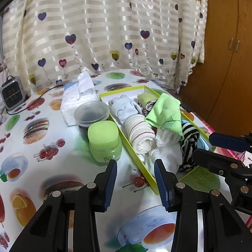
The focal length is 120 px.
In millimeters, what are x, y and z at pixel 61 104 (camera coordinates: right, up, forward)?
(-151, 51, 248)

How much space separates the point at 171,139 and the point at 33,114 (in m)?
0.41

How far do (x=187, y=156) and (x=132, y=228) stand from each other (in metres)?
0.14

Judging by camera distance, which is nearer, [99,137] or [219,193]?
[219,193]

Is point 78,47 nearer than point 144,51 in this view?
Yes

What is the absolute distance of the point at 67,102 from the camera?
0.768ft

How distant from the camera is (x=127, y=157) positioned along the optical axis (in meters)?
0.21

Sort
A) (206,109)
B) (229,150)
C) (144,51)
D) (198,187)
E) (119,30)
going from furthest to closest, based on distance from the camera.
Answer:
(206,109), (144,51), (119,30), (229,150), (198,187)

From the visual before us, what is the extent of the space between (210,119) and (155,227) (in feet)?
3.34

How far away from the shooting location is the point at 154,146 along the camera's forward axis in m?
0.19

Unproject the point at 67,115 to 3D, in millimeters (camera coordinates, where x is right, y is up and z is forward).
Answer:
(-131, 25, 246)

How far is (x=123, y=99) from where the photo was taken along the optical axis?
10.48 inches

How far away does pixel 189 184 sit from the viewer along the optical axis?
0.552 feet

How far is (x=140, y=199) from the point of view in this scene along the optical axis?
0.16 m

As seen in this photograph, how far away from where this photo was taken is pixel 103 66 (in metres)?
0.65

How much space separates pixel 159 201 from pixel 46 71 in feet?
2.33

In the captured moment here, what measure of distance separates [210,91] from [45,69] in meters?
1.14

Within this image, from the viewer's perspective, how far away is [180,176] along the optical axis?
0.18 m

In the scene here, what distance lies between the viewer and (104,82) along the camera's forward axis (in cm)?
46.1

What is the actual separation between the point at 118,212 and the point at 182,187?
4.88 inches

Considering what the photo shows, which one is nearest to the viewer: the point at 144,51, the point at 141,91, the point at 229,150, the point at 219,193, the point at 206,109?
the point at 219,193

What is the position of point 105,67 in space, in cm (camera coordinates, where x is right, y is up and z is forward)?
(-13.1, 35.5, 65.8)

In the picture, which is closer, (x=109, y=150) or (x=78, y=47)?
(x=109, y=150)
